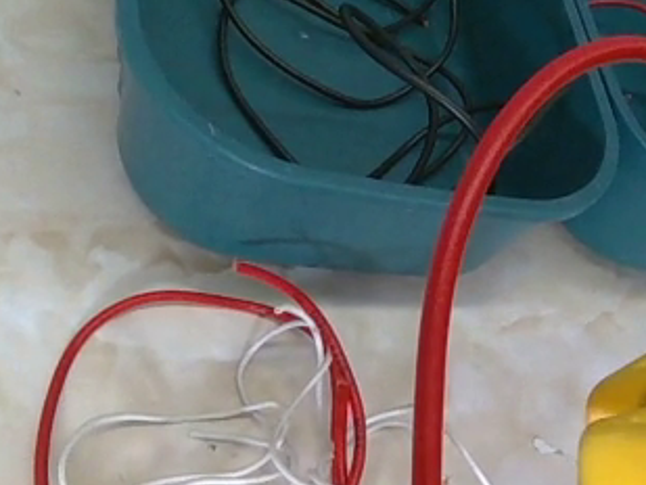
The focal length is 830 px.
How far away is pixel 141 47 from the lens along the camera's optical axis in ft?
0.695

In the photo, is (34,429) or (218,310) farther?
(218,310)

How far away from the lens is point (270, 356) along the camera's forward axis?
10.08 inches

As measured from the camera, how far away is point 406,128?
326 mm

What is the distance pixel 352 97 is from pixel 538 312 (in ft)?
0.358

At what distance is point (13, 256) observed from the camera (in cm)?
24.3

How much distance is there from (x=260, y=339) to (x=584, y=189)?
4.36 inches

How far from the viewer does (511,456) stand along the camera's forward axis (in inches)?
10.53

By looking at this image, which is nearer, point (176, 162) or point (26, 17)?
point (176, 162)

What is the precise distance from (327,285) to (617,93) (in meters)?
0.123

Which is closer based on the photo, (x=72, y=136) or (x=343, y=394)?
(x=343, y=394)

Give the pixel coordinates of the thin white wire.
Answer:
[170, 423]

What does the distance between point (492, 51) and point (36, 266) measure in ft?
0.655

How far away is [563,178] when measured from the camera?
0.917 ft

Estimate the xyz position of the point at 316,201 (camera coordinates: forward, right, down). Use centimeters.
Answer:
(22.1, -0.1, -1.1)

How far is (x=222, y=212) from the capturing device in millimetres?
234

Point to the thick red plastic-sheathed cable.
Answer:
[437,283]

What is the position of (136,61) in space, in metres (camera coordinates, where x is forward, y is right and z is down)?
(0.210, -0.045, -0.045)

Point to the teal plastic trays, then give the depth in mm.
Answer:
(205,191), 227 mm

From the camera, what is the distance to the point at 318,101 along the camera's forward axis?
1.037 ft
